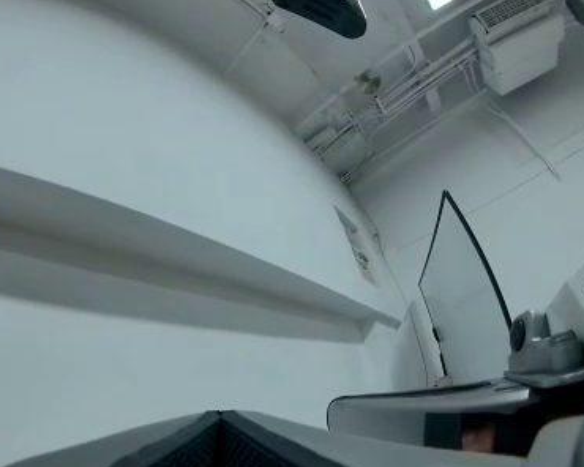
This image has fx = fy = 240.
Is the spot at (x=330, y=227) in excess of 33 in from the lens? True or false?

True

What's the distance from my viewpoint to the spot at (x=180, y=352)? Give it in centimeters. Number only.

47.9

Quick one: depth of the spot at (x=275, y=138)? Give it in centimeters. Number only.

159.5

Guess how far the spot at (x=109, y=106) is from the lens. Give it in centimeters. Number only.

51.4

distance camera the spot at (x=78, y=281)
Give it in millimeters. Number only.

363

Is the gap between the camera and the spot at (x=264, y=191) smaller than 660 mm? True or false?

False

